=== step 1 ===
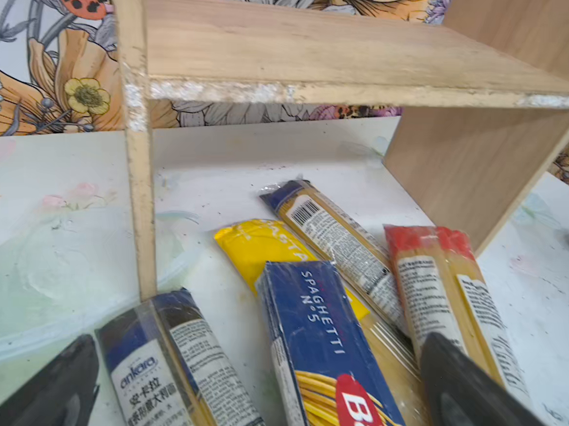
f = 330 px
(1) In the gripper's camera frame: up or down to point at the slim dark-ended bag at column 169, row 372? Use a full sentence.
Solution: For the jaws to point directly at the slim dark-ended bag at column 169, row 372, the camera frame direction is down.
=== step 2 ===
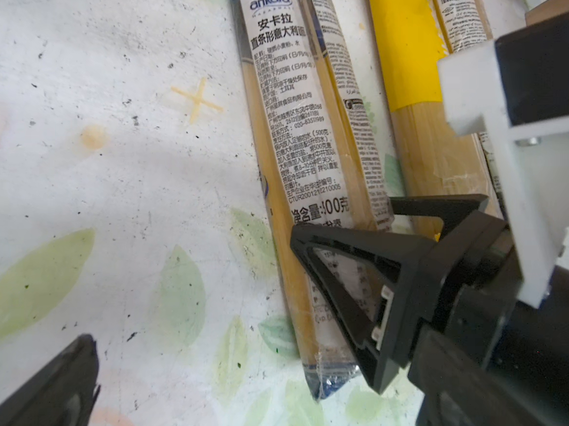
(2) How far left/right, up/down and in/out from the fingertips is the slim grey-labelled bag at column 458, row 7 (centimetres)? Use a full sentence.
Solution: Seen from the gripper's frame, the fingertips reach the slim grey-labelled bag at column 458, row 7 by moving 20.1 cm to the right, 7.6 cm up and 29.4 cm forward.
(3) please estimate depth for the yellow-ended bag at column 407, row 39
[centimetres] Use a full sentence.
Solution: The estimated depth of the yellow-ended bag at column 407, row 39 from the camera is 27.6 cm.
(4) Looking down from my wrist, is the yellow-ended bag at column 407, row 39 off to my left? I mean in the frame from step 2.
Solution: no
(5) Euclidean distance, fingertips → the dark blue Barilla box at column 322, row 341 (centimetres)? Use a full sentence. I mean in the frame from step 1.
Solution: The gap from the gripper tips to the dark blue Barilla box at column 322, row 341 is around 16.0 cm.
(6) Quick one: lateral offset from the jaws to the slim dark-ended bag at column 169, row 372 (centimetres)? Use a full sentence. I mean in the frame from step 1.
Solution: The side offset from the fingertips to the slim dark-ended bag at column 169, row 372 works out to 6.4 cm to the left.
